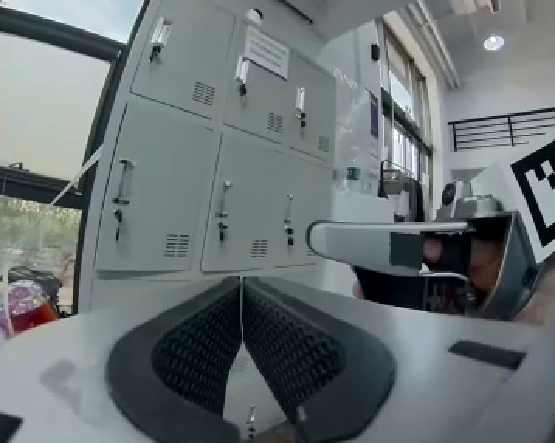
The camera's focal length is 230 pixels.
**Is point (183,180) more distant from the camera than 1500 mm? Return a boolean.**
False

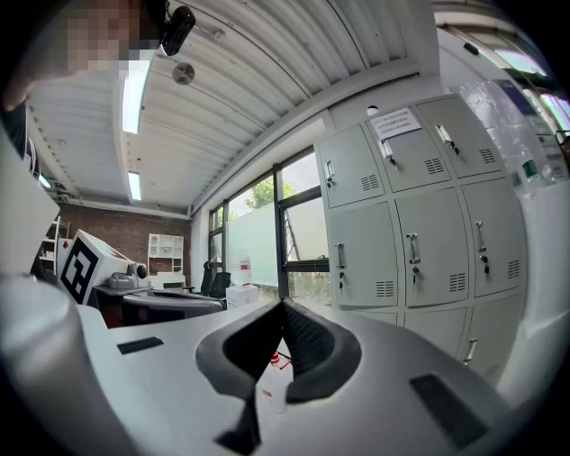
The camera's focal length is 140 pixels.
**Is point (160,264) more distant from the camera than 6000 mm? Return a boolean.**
False

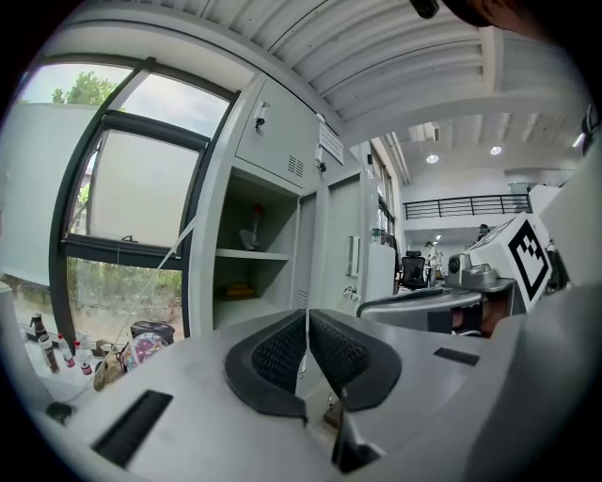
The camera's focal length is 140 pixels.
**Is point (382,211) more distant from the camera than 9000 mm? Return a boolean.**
False

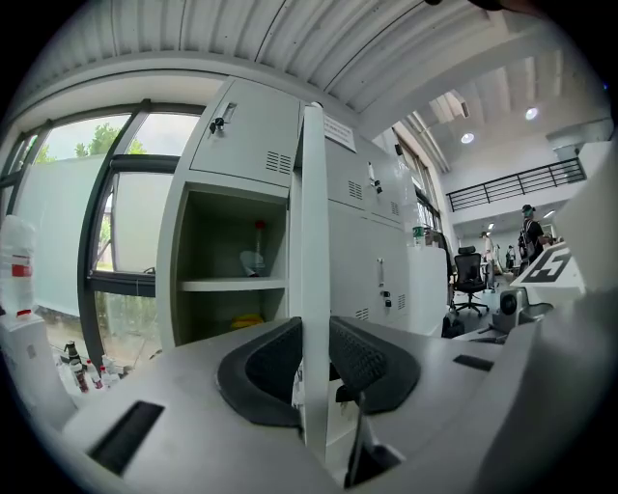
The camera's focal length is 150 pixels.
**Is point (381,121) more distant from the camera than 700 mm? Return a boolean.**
True

